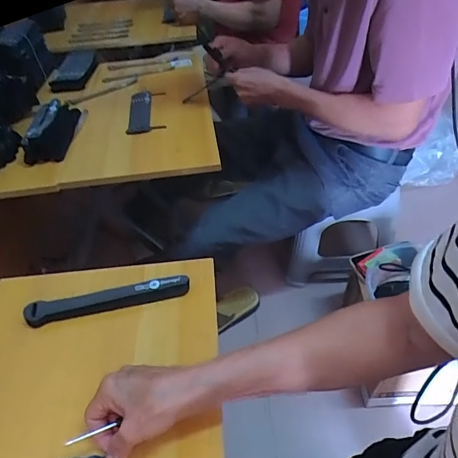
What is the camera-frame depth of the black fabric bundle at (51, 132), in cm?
79.9
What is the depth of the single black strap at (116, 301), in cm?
48.4
